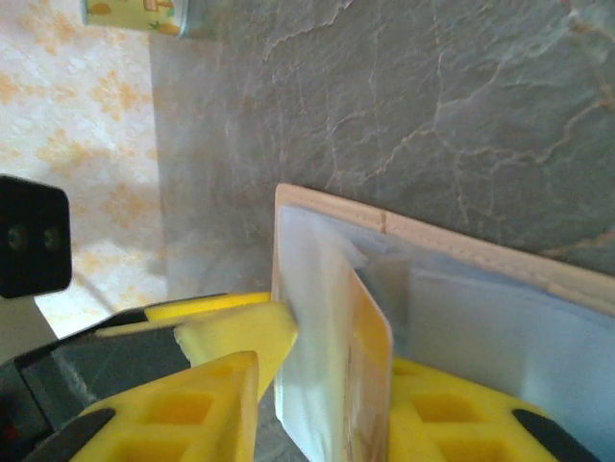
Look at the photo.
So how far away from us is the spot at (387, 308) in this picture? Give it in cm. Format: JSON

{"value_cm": 9.9}

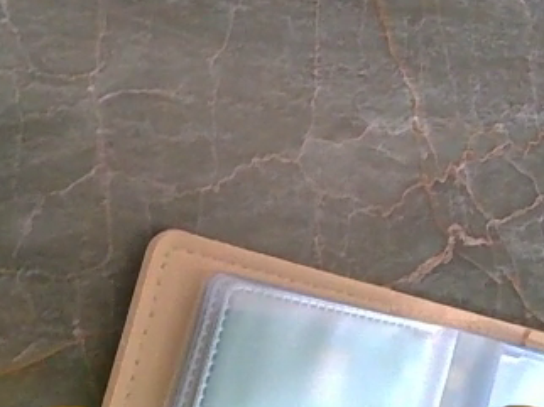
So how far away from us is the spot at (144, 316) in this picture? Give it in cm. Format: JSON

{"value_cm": 12.2}

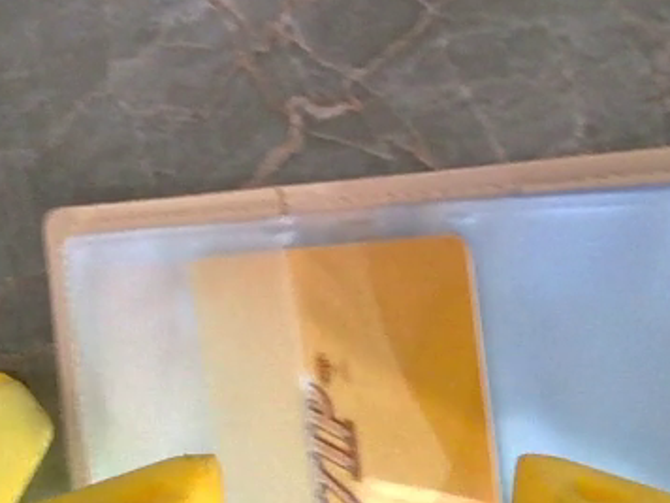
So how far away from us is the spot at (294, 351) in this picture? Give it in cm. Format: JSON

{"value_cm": 13.2}

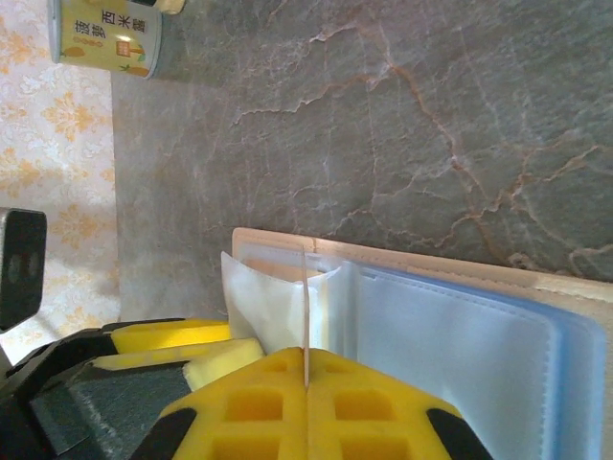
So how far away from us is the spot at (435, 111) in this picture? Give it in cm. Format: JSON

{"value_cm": 9.8}

